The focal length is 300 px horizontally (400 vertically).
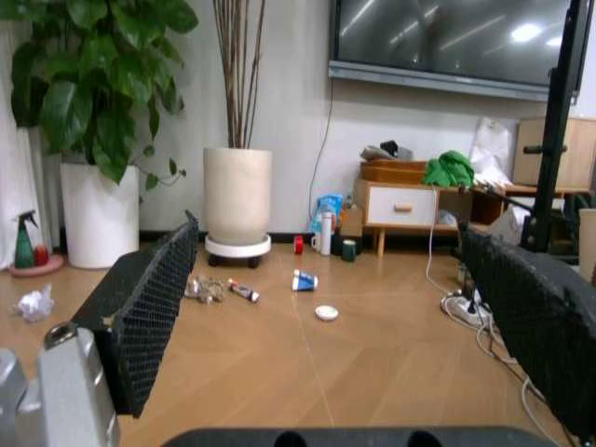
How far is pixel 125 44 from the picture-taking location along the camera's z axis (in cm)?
152.0

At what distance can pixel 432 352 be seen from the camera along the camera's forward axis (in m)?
1.052

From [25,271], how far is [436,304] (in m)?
1.985

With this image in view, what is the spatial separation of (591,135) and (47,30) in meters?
3.304

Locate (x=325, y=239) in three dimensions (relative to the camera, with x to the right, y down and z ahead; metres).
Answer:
(0.202, 0.066, 2.006)

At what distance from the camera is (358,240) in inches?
79.71

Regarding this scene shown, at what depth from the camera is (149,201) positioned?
208.0cm

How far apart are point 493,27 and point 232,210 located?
2.130 meters

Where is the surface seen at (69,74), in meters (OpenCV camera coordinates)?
(-1.051, -0.533, 1.376)

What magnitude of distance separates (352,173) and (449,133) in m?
0.821

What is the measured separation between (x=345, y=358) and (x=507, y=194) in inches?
70.47

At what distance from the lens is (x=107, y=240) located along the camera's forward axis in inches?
62.34

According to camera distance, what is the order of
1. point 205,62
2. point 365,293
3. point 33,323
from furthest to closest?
point 205,62
point 365,293
point 33,323

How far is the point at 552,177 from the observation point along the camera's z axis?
1.520 metres

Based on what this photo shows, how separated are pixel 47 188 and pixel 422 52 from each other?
248.4 cm

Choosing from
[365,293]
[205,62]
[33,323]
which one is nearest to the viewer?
[33,323]

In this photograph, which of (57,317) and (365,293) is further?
(365,293)

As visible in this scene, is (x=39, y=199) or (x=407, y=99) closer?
(x=39, y=199)

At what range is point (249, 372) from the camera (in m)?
0.913

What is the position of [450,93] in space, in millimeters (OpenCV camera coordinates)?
(1191, -766, 2284)

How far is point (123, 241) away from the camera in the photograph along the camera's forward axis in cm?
164.7

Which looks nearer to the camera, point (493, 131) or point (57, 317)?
point (57, 317)

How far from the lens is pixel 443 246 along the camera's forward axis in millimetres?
2366
